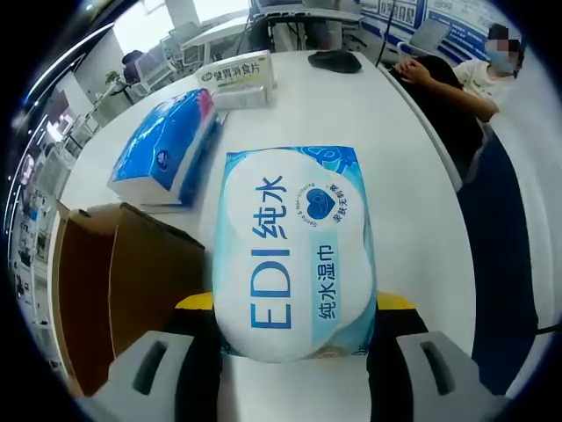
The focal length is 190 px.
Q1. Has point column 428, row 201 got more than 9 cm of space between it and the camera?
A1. yes

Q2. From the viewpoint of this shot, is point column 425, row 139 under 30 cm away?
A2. yes

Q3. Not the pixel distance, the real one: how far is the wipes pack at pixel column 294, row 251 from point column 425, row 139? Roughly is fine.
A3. 23 cm

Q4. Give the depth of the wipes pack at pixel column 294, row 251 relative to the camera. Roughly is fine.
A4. 8 cm

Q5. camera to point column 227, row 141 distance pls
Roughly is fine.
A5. 20 cm

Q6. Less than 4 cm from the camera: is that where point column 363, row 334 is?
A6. no

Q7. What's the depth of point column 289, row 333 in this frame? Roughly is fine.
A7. 7 cm

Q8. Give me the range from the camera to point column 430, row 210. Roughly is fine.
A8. 15 cm

